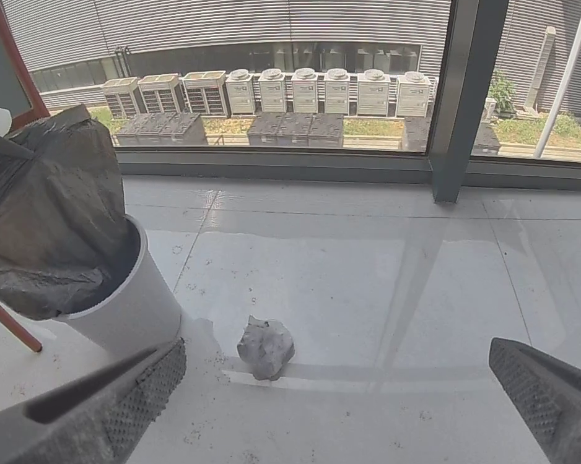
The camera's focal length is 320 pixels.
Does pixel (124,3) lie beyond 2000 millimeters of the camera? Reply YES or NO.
NO.
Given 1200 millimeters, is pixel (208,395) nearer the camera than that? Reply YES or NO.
YES.
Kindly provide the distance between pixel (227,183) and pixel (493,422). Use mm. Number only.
909
